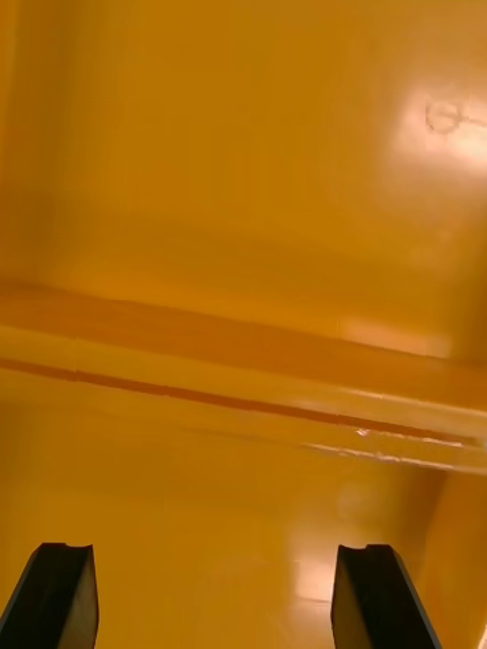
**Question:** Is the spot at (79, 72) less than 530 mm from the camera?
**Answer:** Yes.

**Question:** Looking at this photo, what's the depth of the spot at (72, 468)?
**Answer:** 329 mm.

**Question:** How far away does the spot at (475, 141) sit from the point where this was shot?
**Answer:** 298 mm.

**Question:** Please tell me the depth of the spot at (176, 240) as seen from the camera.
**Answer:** 296 mm.

